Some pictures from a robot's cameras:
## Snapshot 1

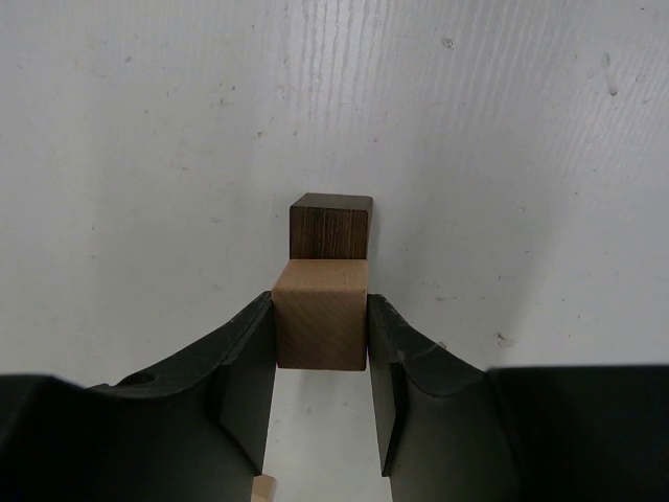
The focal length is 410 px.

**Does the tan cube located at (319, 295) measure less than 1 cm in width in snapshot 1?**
No.

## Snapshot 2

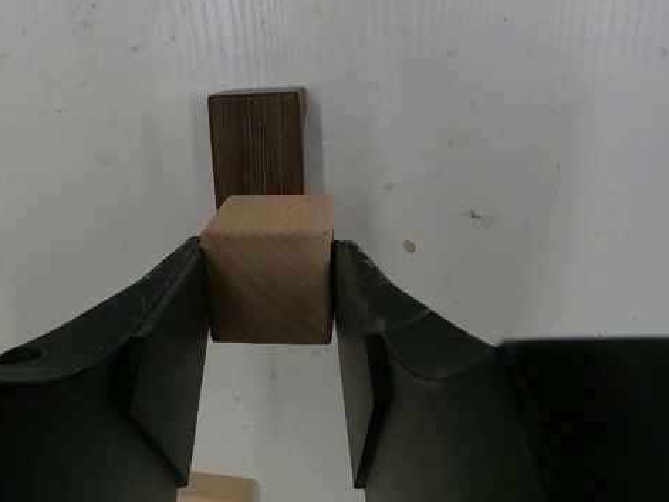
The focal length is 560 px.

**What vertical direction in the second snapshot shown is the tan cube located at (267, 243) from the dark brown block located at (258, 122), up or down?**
Down.

